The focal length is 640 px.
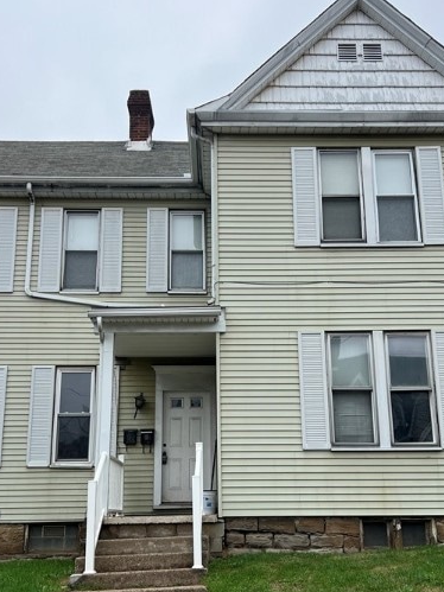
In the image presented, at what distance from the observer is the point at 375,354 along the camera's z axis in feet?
28.8

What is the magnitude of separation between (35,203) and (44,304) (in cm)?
189

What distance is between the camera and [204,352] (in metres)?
10.4

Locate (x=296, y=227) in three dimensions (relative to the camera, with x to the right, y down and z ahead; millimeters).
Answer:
(1087, -996, 9422)

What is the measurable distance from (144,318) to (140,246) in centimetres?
316

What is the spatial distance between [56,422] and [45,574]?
324cm

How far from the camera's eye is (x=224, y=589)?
5.94m

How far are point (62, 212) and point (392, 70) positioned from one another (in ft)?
19.9

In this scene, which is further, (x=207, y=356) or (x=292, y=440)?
(x=207, y=356)

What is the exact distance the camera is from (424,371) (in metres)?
8.77

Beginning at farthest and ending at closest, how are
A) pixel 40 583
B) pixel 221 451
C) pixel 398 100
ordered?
1. pixel 398 100
2. pixel 221 451
3. pixel 40 583

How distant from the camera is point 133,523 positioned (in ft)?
24.6

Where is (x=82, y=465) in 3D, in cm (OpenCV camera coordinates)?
(-229, 278, 1025)

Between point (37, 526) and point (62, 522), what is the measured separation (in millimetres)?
418

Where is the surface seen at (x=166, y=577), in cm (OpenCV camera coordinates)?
(-57, 290, 635)

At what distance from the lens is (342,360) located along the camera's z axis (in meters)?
8.83

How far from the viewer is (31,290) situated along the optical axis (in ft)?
36.8

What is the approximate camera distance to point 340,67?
10.3m

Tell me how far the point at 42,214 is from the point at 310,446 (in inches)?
256

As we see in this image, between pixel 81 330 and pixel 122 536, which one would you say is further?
pixel 81 330

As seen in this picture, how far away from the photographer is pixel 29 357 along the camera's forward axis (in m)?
10.9

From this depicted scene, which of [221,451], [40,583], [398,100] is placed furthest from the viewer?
[398,100]

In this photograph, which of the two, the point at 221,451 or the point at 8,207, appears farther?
the point at 8,207
